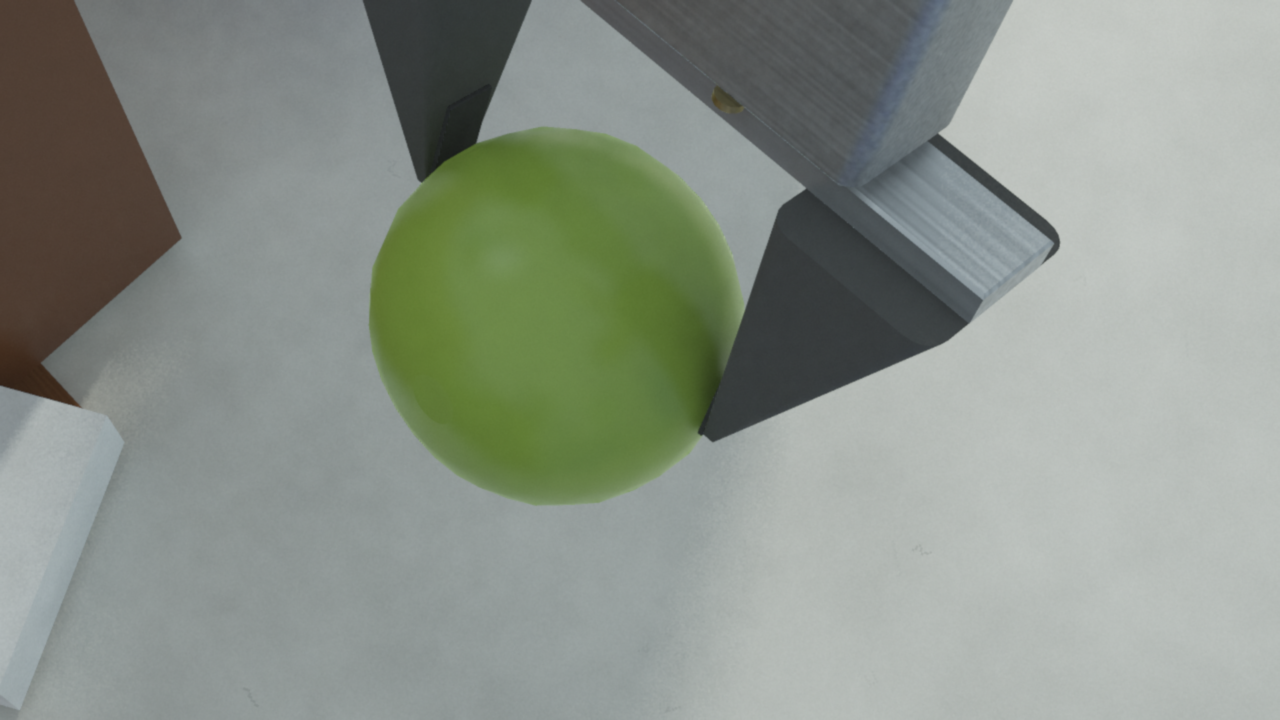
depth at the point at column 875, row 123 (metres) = 0.276
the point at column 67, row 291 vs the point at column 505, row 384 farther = point at column 67, row 291
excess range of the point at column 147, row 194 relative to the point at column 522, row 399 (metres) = 0.209
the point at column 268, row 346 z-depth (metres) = 0.559
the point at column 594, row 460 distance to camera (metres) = 0.334
